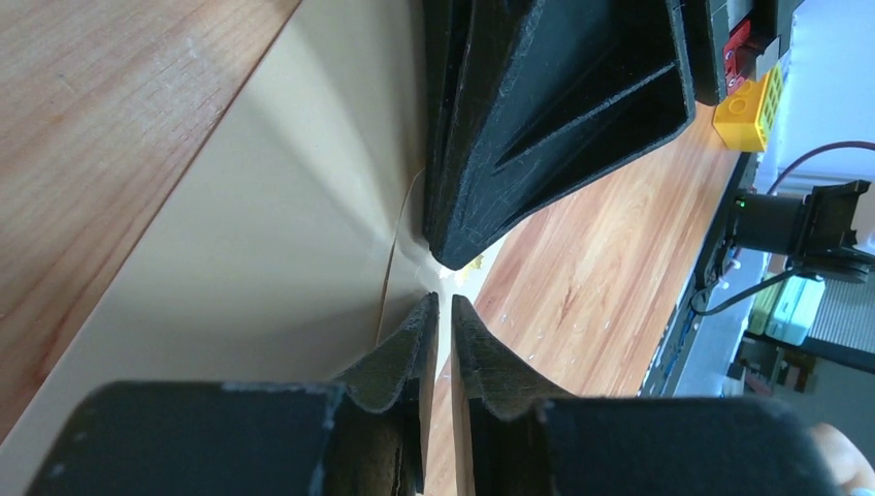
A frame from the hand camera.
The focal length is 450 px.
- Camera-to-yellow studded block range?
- Roughly 368 mm
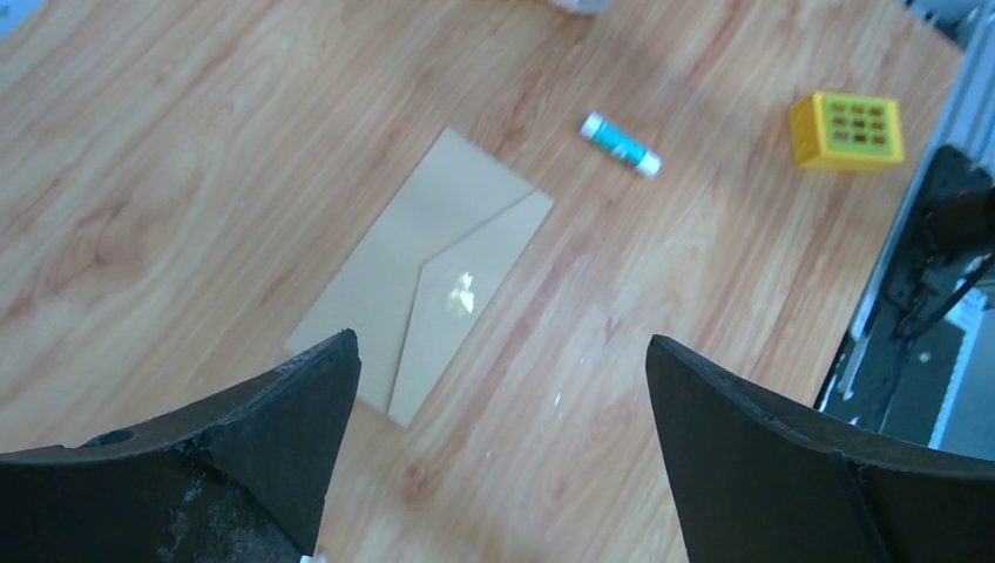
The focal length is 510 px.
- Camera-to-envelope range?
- Roughly 397 mm
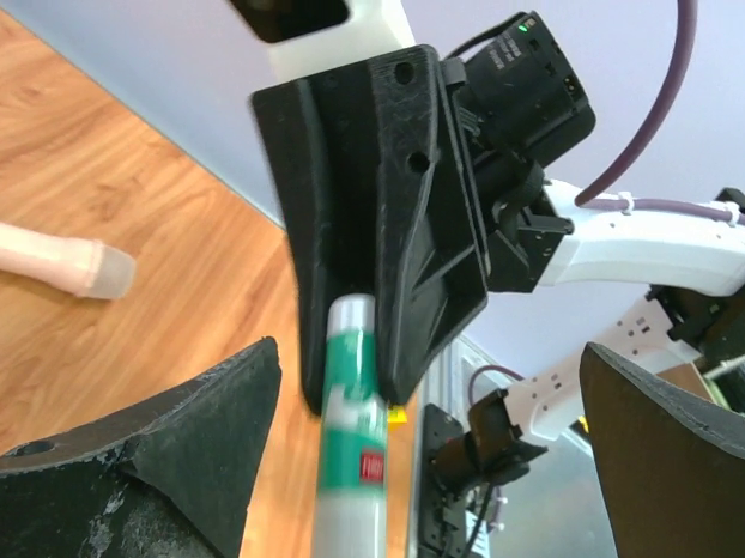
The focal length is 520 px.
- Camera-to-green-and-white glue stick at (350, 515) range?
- Roughly 130 mm
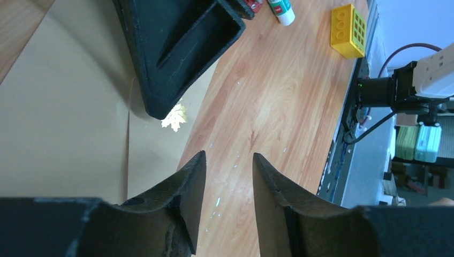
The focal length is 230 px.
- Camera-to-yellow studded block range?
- Roughly 377 mm
